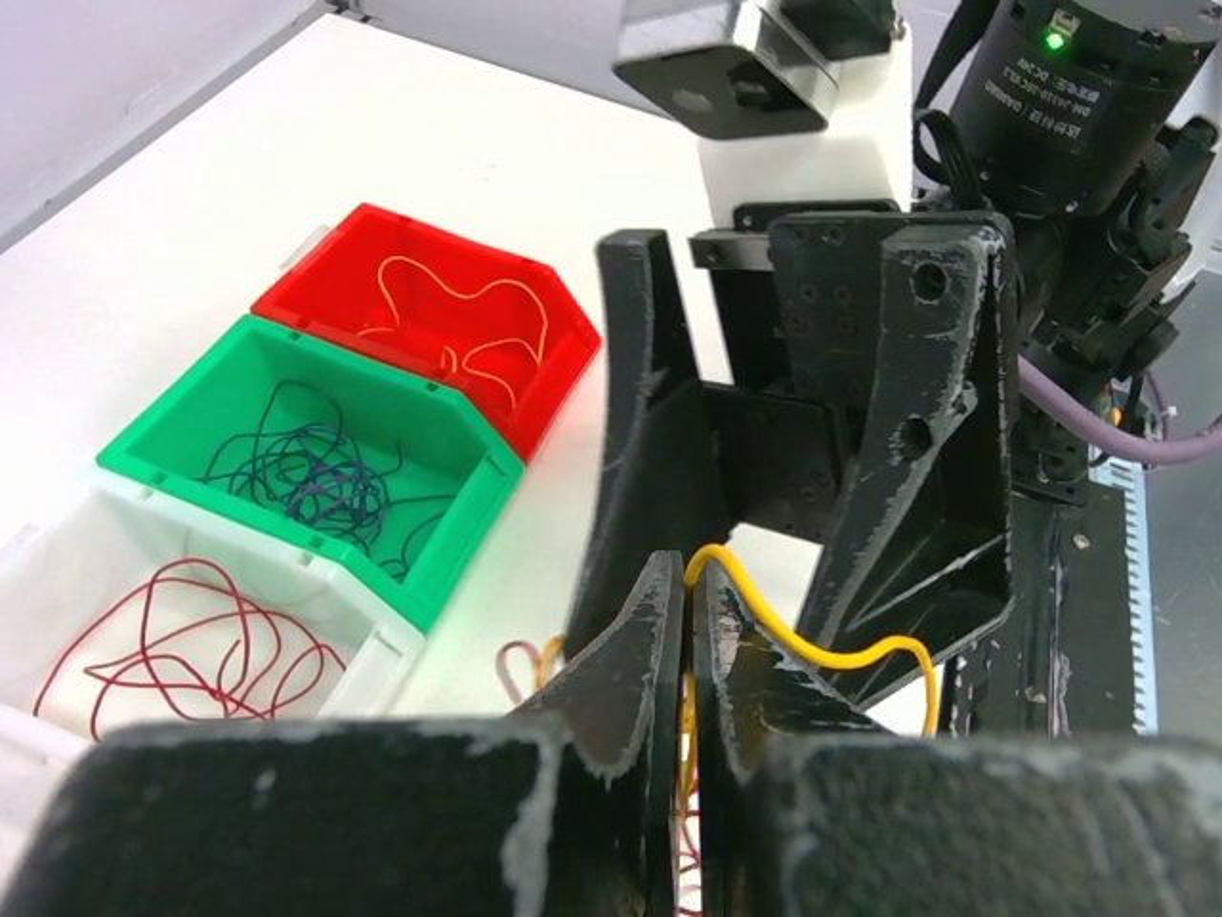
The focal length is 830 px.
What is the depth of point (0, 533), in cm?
45.8
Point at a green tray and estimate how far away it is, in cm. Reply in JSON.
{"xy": [409, 411], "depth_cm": 48.3}
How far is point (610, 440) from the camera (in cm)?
23.0
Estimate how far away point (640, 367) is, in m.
0.227
